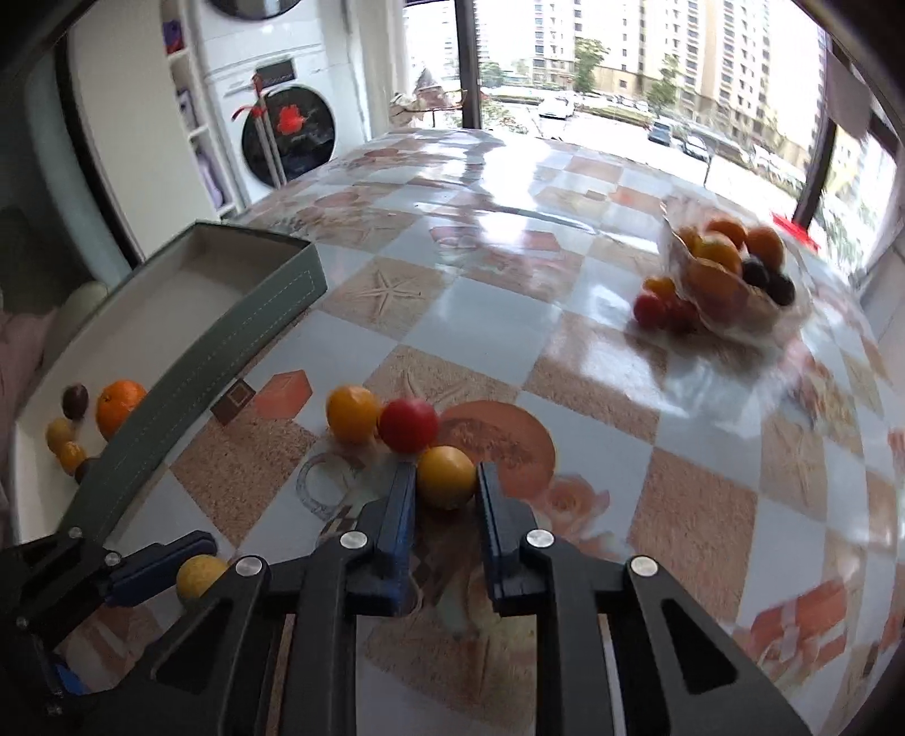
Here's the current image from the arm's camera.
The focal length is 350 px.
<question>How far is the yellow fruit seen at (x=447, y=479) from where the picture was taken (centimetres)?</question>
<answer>roughly 11.2 centimetres</answer>
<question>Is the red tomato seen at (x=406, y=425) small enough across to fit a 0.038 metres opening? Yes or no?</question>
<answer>yes</answer>
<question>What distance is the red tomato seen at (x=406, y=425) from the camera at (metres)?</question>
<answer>roughly 0.130 metres</answer>
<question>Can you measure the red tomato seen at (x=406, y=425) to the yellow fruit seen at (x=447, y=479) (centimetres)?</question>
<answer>roughly 2.8 centimetres</answer>
